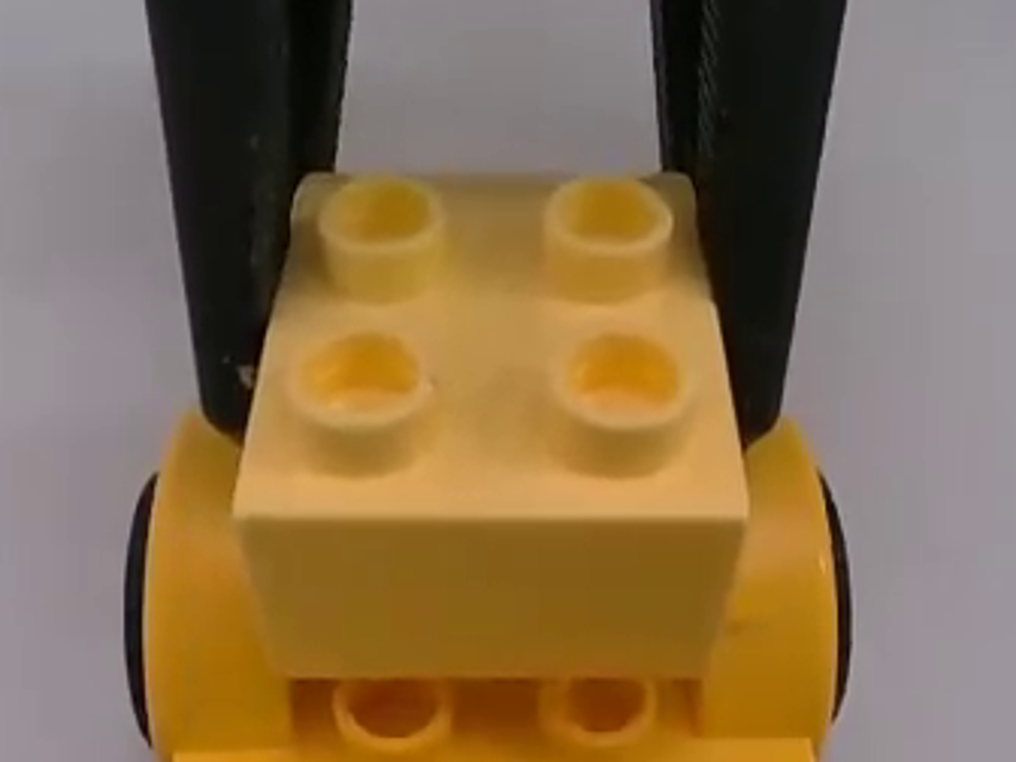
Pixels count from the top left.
Edge to edge, how wide is the yellow plastic block located at (491,476), in inches? Return JSON.

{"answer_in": 1.3}

depth of the yellow plastic block located at (491,476)
Measure in inches. Return JSON.

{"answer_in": 3.1}

